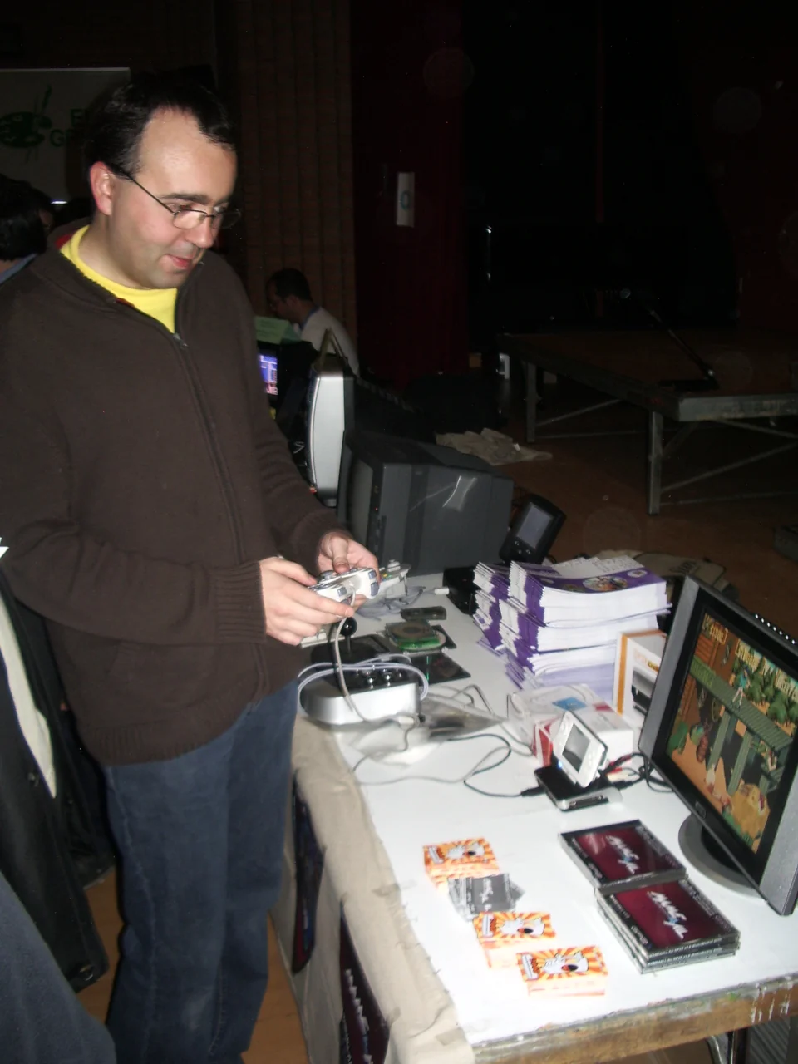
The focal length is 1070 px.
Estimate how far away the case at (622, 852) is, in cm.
151.6
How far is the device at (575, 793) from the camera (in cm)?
170.6
